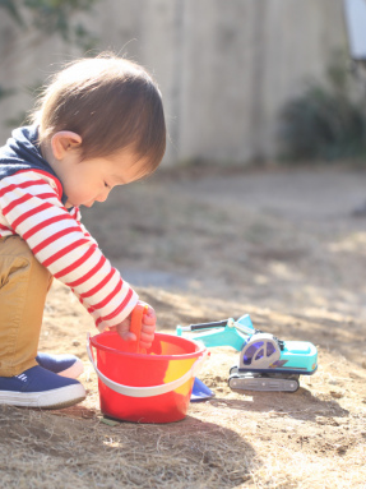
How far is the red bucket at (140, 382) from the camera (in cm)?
225.8
